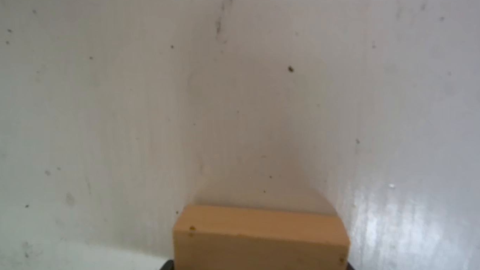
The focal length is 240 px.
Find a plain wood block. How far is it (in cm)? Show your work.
Pixel: (264, 258)
Edge pixels: (174, 249), (346, 265)
Span in the image = sqrt((346 - 174)^2 + (265 - 249)^2) = 173 px
Real span ≈ 5.8 cm
Distance = focal length * real span / span in the image = 240 * 5.8 / 173 = 8.0 cm
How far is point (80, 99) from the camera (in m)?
0.088
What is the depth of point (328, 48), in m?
0.074
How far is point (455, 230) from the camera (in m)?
0.085
